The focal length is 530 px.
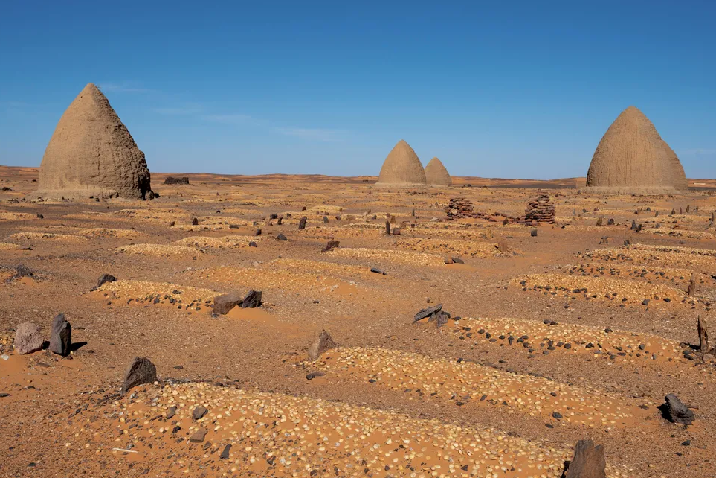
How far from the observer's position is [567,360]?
756 cm

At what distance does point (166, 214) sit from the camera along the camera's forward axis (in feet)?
82.1

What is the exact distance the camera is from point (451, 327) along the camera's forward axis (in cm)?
895

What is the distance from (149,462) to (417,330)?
17.0 ft

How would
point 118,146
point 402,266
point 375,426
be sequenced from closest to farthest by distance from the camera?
point 375,426 < point 402,266 < point 118,146

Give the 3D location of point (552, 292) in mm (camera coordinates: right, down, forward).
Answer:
(4190, 1150, 11382)

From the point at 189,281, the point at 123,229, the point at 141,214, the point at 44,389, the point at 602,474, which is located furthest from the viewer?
the point at 141,214

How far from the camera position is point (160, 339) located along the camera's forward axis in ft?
27.2

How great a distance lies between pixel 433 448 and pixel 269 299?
6489 mm

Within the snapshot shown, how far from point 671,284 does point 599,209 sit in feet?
68.6

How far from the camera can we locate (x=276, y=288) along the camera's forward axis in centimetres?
1144

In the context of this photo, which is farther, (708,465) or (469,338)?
(469,338)

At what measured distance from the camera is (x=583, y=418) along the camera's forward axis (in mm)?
5650

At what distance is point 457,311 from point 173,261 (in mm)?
7993

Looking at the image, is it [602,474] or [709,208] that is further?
[709,208]

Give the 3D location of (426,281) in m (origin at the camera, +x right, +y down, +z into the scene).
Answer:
(1.68, 1.03, 12.95)

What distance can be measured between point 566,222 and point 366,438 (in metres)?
22.3

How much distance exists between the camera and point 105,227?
2053cm

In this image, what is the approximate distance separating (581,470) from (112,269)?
12011 mm

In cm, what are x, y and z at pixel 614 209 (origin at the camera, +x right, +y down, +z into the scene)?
(1517, -173, 3121)

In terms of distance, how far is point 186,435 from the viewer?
5.00 metres

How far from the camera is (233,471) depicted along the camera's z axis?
451 cm

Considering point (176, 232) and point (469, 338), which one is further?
point (176, 232)
